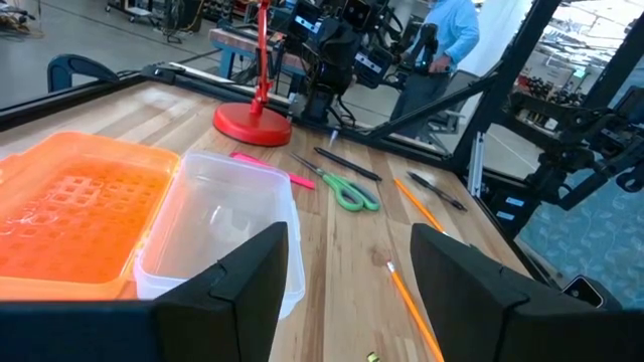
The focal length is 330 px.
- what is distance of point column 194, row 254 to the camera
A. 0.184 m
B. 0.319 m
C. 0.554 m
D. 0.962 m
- B. 0.319 m
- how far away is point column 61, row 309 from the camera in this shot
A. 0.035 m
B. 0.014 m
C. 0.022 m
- A. 0.035 m
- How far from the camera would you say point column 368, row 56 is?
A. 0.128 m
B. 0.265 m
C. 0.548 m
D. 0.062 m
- C. 0.548 m
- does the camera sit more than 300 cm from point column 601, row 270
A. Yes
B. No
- B. No
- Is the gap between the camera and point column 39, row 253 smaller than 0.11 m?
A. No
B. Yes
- A. No
